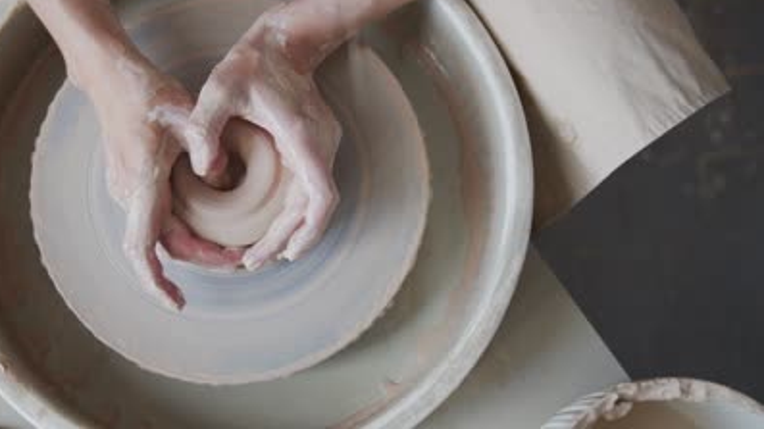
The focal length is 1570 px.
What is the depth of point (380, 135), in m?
1.181
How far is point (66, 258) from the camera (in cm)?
116.9
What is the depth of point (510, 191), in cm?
114.8
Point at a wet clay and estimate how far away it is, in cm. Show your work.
Location: (239, 197)
Endpoints: (197, 233), (272, 139)
Size in the image = √((272 - 197)² + (233 - 139)²) = 120 px
Physical size ≈ 8.5 cm
Depth = focal length × physical size / size in the image = 1570 × 8.5 / 120 = 111.2 cm
